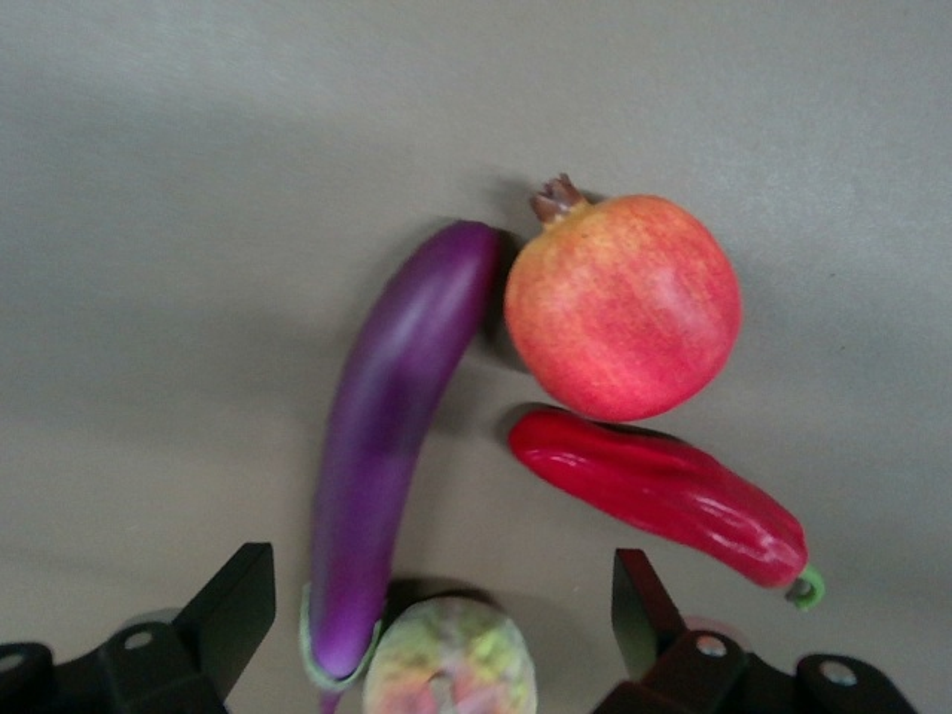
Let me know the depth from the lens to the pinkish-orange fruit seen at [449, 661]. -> around 24 centimeters
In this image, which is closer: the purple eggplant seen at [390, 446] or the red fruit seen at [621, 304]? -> the red fruit
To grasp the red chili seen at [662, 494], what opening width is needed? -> around 4 centimeters
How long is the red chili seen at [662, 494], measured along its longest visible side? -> around 13 centimeters
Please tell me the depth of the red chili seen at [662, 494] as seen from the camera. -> around 23 centimeters
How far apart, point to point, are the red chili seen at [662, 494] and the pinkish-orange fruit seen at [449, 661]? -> around 11 centimeters
